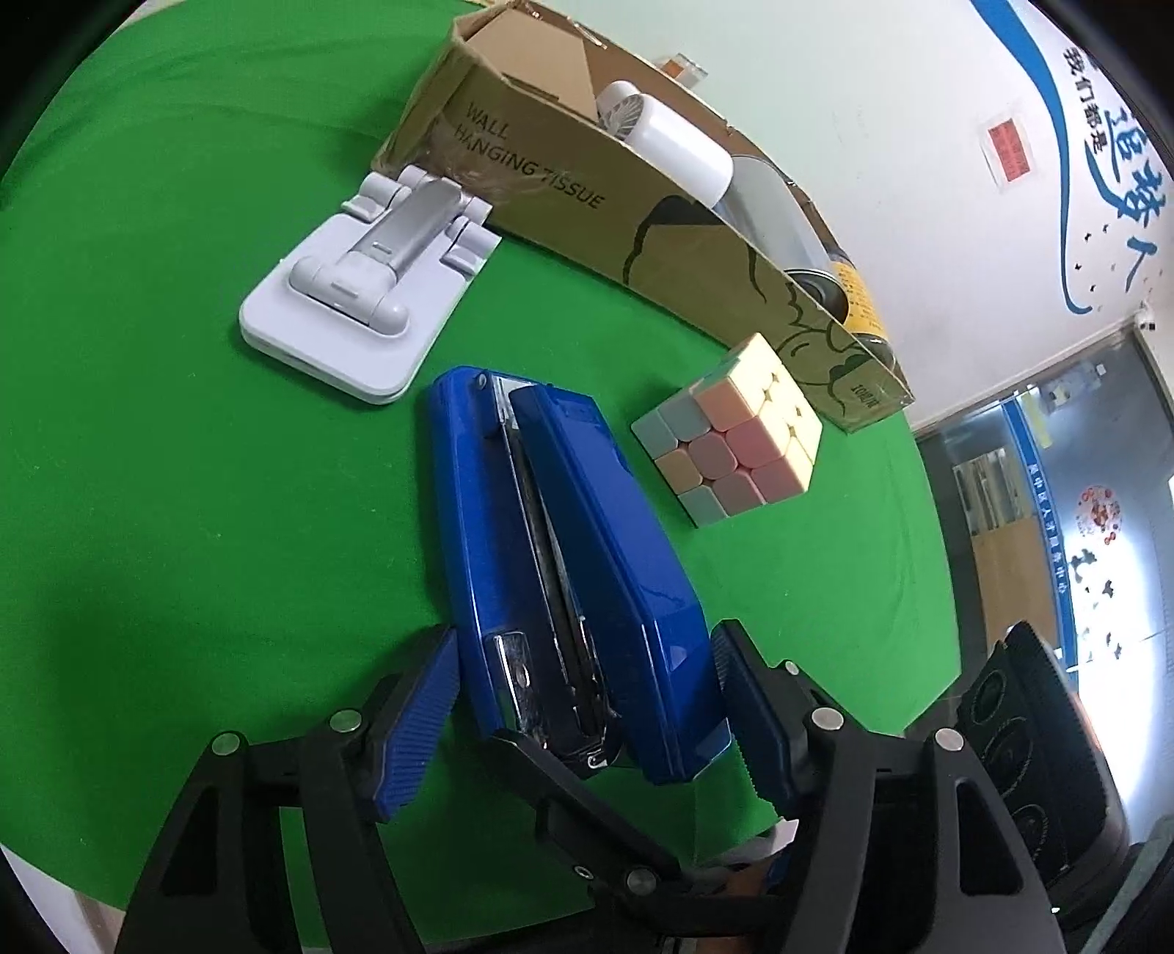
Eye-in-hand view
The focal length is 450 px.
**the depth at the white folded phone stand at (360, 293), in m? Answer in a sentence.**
The white folded phone stand at (360, 293) sits 0.130 m from the camera.

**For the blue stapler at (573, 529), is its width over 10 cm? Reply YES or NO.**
NO

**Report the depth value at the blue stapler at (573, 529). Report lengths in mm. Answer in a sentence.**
Looking through the camera, the blue stapler at (573, 529) is about 129 mm away.

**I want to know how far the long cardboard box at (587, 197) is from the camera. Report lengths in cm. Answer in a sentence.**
The estimated depth of the long cardboard box at (587, 197) from the camera is 18.1 cm.

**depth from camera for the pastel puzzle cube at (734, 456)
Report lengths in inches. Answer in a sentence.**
The range from the camera to the pastel puzzle cube at (734, 456) is 7.3 in.

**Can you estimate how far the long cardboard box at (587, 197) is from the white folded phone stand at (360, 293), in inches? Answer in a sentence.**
The distance of the white folded phone stand at (360, 293) from the long cardboard box at (587, 197) is about 4.8 in.

